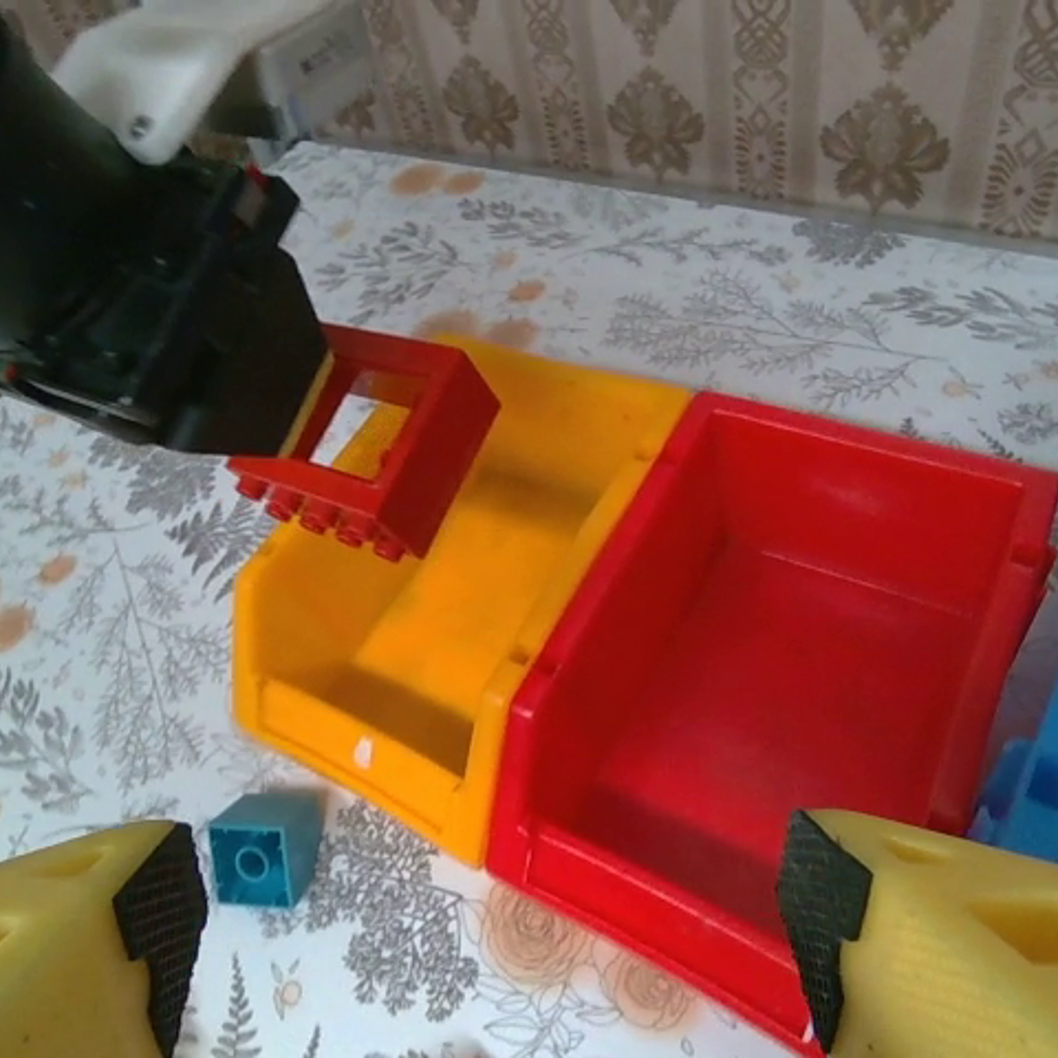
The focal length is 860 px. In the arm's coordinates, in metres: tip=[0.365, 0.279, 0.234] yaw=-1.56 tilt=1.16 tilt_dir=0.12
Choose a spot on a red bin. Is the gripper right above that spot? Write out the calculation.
Red bin: at (763, 662)
Spot straight below the gripper: below the picture
Error right in the picture ≈ 0.057 m
Error up in the picture ≈ 0.137 m
Picture right, in the arm's axes = (cos(yaw), sin(yaw)) = (cos(-1.56), sin(-1.56)) = (0.011, -1.000)
Picture up, in the arm's axes = (-sin(yaw), cos(yaw)) = (1.000, 0.011)
Move = error right × picture right + error up × picture up = 0.057 × (0.011, -1.000) + 0.137 × (1.000, 0.011) = (0.138, -0.055) m
Goal = tip + move = (0.365, 0.279) + (0.138, -0.055) = (0.503, 0.224) m
Length of the move = √(0.138² + (-0.055)²) = 0.149 m
Lined up (within 0.02 m)? 0.149 ≥ 0.02, so no
